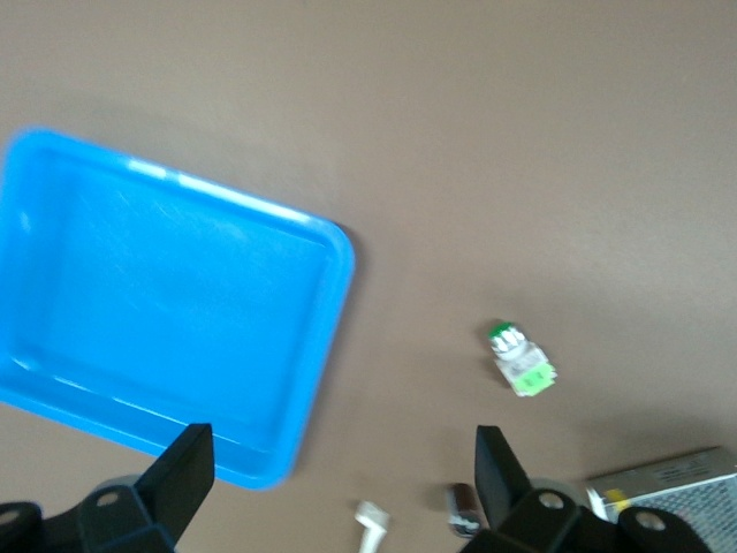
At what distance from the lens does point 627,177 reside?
38.7 centimetres

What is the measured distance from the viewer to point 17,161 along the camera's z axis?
1.312ft

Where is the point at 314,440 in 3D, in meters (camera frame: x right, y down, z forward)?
(-0.056, 0.156, 0.438)

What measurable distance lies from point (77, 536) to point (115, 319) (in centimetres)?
38.8

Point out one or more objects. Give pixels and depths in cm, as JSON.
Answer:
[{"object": "capacitor", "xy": [463, 509], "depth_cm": 39.8}]

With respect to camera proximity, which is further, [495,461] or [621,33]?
[621,33]

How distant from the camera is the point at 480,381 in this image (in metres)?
0.42

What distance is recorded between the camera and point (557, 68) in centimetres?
38.0

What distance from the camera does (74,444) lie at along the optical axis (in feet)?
1.50

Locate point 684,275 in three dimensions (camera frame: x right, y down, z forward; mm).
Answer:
(278, -5, 393)

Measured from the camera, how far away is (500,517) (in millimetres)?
116

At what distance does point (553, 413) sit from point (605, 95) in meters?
0.29

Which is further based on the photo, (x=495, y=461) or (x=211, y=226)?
(x=211, y=226)

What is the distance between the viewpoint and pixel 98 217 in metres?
0.42

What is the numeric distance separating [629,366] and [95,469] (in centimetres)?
53.9

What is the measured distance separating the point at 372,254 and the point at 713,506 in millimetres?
366

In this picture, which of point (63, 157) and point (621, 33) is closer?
point (621, 33)

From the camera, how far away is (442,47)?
1.264 feet
